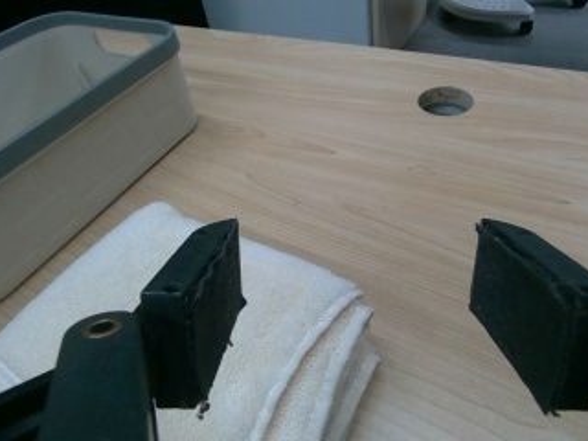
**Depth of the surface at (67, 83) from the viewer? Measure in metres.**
around 0.45 m

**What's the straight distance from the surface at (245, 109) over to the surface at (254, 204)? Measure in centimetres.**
around 14 cm

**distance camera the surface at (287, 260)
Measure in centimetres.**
around 20 cm

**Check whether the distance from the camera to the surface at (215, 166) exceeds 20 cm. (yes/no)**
yes

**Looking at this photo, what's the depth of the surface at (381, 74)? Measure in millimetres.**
around 406 mm

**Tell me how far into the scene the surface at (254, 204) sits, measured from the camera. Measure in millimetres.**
around 306 mm

